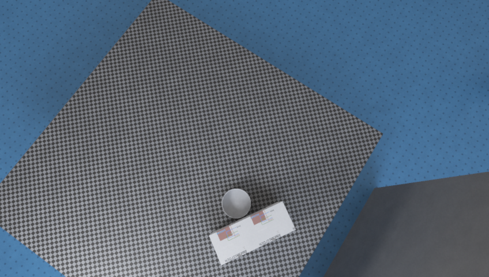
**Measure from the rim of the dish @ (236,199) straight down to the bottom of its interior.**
25 mm

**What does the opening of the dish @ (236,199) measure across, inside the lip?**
96 mm

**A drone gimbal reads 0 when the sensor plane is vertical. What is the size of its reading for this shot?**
78 degrees

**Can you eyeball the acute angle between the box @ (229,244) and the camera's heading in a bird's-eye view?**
62 degrees

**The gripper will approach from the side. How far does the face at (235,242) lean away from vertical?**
90 degrees

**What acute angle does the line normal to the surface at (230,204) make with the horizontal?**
90 degrees

